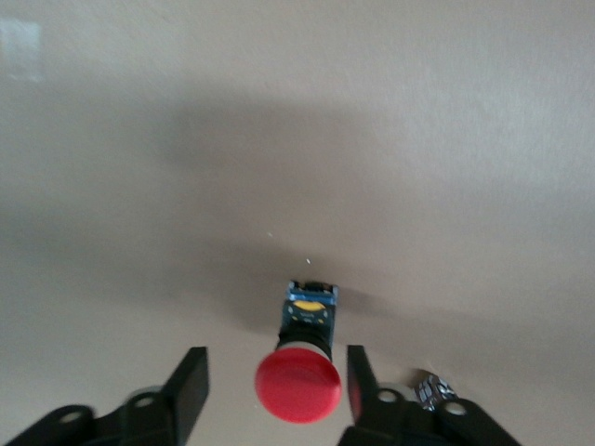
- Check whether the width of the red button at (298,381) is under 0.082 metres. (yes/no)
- Yes.
